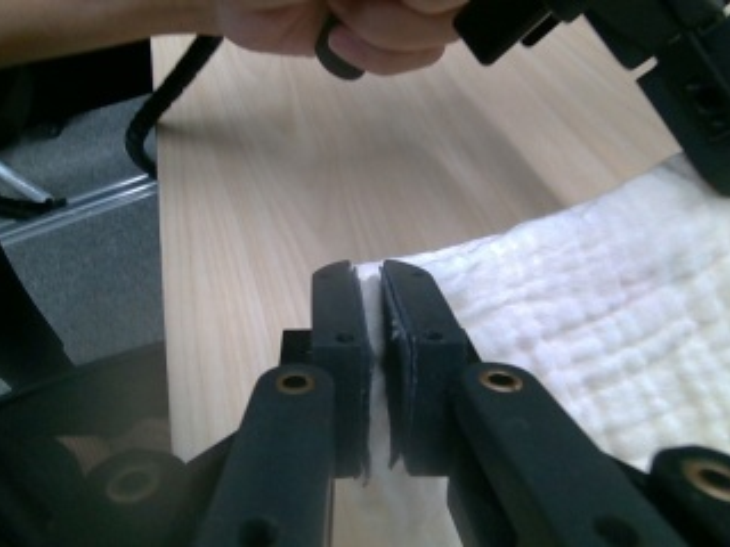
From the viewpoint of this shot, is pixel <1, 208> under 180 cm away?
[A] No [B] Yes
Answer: B
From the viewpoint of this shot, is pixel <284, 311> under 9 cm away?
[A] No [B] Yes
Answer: A
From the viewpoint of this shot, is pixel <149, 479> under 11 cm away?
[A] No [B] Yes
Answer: B
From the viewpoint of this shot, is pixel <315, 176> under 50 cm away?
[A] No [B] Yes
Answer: B
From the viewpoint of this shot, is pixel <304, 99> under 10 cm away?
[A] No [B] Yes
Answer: A
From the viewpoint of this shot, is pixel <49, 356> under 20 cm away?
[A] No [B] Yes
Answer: A
